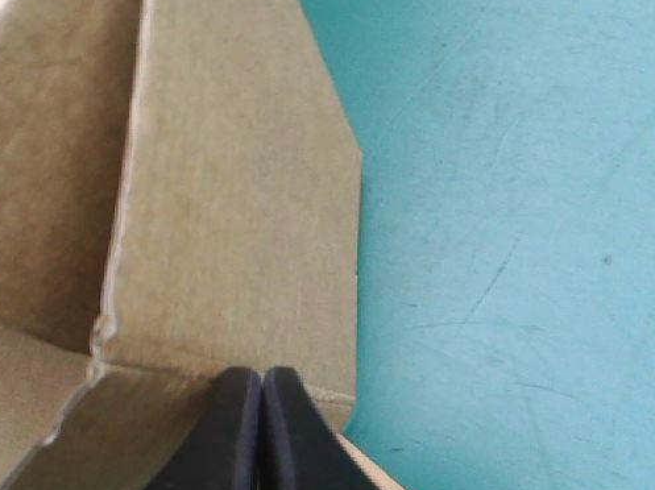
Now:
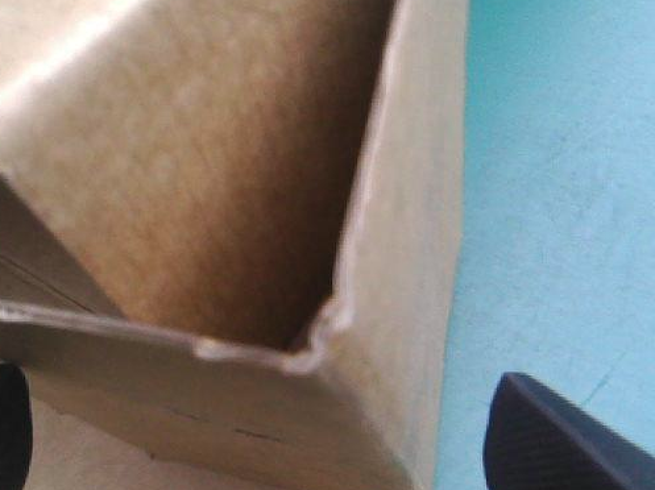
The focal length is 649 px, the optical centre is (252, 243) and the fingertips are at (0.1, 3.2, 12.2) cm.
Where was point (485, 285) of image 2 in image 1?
[392, 198]
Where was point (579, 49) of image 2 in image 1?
out of view
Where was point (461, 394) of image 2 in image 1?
[383, 300]
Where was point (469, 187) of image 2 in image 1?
[366, 108]
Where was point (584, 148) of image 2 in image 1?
[463, 50]
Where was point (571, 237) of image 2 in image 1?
[461, 141]
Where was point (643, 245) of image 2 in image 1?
[525, 137]
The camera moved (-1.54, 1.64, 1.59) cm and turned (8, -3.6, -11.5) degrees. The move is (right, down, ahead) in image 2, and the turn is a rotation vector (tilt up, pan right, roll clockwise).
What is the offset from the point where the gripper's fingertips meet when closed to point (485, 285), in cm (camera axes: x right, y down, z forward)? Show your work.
Match in image 1: (392, 198)
Lens distortion: small
Without the rotation = (392, 198) rotated by (-8, 3.6, 11.5) degrees = (433, 322)
Shift in x = 433 - 485 = -52 px
Pixels from centre = 433 - 252 = 181 px
Depth = (focal length * move right - pixels from centre * move ahead) / shift = (649 * (-1.54) - 181 * 1.59) / (-52) = (-999.46 - 287.79) / (-52) = -1287.25 / (-52) = 24.8 cm
Right of the camera = (x - centre x) * depth / focal length = (485 - 252) * 24.8 / 649 = 8.9 cm
Down from the camera = (y - centre y) * depth / focal length = (285 - 243) * 24.8 / 649 = 1.6 cm
Offset = (right, down, depth) - fingertips = (8.9, 1.6, 24.8) - (0.1, 3.2, 12.2) = (8.8, -1.6, 12.6) cm
Between the fingers? no
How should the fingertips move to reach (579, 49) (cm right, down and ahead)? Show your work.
Match in image 1: out of view, so can't triangulate
Estimated depth: about 29.1 cm
Right of the camera: about 14.5 cm
Down from the camera: about -8.6 cm
Offset = (right, down, depth) - fingertips = (14.5, -8.6, 29.1) - (0.1, 3.2, 12.2) = (14.4, -11.8, 16.9) cm
Between the fingers? no
